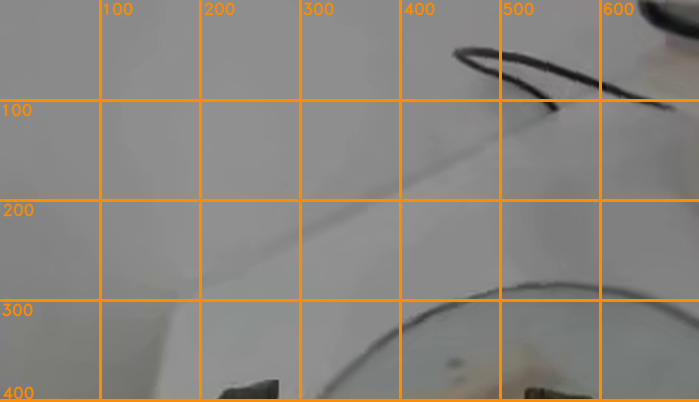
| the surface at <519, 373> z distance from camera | 11.9 in. |
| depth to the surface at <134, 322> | 26.0 in. |
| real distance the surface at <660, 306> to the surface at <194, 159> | 17.0 in. |
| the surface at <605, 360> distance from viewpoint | 13.7 in. |
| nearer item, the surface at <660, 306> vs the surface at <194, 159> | The surface at <660, 306>. |
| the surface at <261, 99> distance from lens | 23.4 in. |
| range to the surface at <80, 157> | 23.1 in. |
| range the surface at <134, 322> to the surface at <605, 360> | 19.5 in. |
